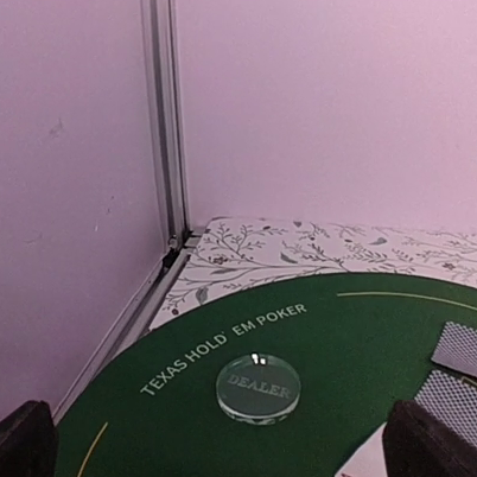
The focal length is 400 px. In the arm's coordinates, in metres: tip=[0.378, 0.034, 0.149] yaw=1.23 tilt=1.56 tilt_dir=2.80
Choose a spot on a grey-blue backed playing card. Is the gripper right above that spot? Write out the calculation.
Grey-blue backed playing card: at (468, 350)
Going straight down, the gripper lands: below the image
Gap right in the image ≈ 0.202 m
Gap up in the image ≈ 0.147 m
Image right, in the arm's axes = (cos(yaw), sin(yaw)) = (cos(1.23), sin(1.23)) = (0.334, 0.942)
Image up, in the arm's axes = (-sin(yaw), cos(yaw)) = (-0.942, 0.334)
Move = gap right * image right + gap up * image up = 0.202 * (0.334, 0.942) + 0.147 * (-0.942, 0.334) = (-0.071, 0.239) m
Goal = tip + move = (0.378, 0.034) + (-0.071, 0.239) = (0.307, 0.273) m
Length of the move = sqrt((-0.071)^2 + 0.239^2) = 0.249 m
Lined up (within 0.02 m)? 0.249 >= 0.02, so no
